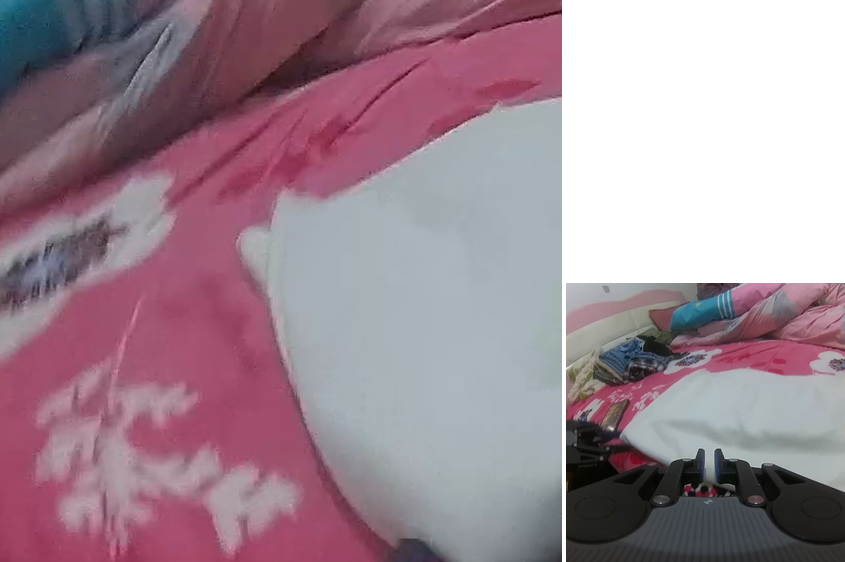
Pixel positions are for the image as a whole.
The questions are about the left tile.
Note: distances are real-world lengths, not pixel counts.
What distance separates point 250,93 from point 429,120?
0.31 m

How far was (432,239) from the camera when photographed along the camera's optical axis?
0.28 metres

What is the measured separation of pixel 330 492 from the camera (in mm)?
203

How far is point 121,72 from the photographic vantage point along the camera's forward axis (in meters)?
0.73

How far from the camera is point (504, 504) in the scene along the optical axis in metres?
0.14

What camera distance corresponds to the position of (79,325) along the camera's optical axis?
41.4cm

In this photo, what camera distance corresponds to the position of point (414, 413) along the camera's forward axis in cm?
18.8

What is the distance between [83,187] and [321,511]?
0.56 m

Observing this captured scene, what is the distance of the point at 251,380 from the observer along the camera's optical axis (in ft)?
0.90

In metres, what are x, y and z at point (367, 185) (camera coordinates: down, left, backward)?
(-0.048, -0.043, -0.386)

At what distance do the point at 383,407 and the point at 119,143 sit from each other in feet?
1.85

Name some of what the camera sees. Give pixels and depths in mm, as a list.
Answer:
- pink flowered bedsheet [103, 335]: 382 mm

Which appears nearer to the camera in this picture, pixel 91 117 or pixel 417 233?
pixel 417 233

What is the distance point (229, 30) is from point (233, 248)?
0.38 metres

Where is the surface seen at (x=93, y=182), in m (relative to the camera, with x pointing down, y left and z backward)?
(-0.095, 0.182, -0.712)

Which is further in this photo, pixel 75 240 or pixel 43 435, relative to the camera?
pixel 75 240

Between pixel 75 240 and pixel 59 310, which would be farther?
pixel 75 240

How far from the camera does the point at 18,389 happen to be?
366 millimetres
